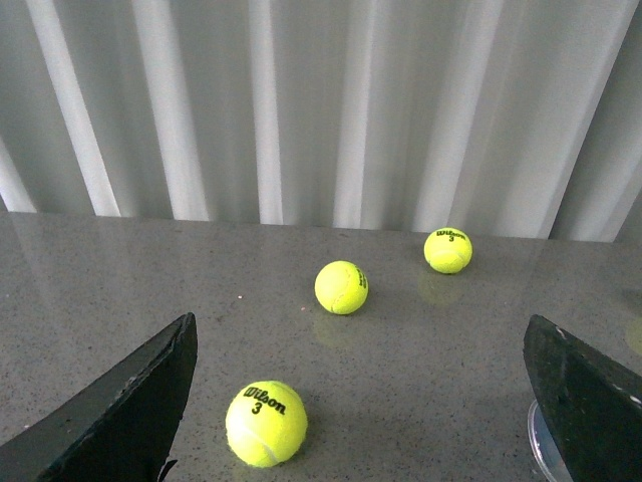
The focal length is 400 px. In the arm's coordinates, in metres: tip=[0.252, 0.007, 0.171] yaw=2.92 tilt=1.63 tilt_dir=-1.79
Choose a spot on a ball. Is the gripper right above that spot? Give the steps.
Ball: pixel (266, 421)
Spot straight below the gripper: below the picture
Error right in the picture ≈ -0.047 m
Error up in the picture ≈ 0.139 m
Picture right, in the arm's axes = (cos(yaw), sin(yaw)) = (cos(2.92), sin(2.92)) = (-0.976, 0.220)
Picture up, in the arm's axes = (-sin(yaw), cos(yaw)) = (-0.220, -0.976)
Move = error right × picture right + error up × picture up = -0.047 × (-0.976, 0.220) + 0.139 × (-0.220, -0.976) = (0.015, -0.146) m
Goal = tip + move = (0.252, 0.007) + (0.015, -0.146) = (0.267, -0.139) m
Distance to move = √(0.015² + (-0.146)²) = 0.147 m
Lined up (within 0.02 m)? 0.147 ≥ 0.02, so no
